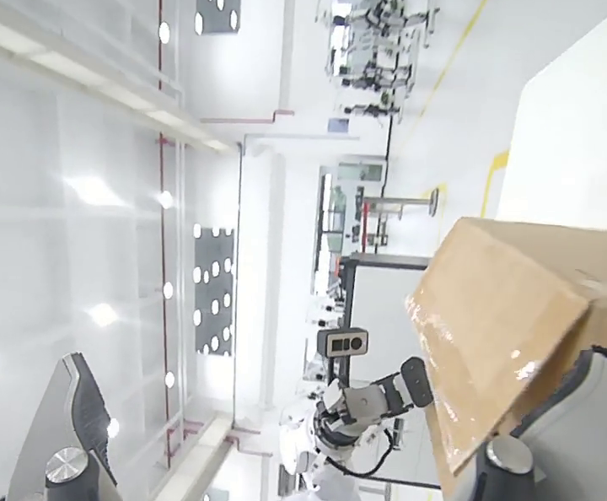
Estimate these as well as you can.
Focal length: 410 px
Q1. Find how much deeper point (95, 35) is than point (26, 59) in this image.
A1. 0.82 m

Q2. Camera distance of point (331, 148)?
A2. 6.05 m

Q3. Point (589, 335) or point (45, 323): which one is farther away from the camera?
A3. Point (45, 323)

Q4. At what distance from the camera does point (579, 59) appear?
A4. 0.57 m

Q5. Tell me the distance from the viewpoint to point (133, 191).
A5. 5.96 m

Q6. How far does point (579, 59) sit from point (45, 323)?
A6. 5.38 m

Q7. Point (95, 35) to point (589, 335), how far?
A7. 6.12 m

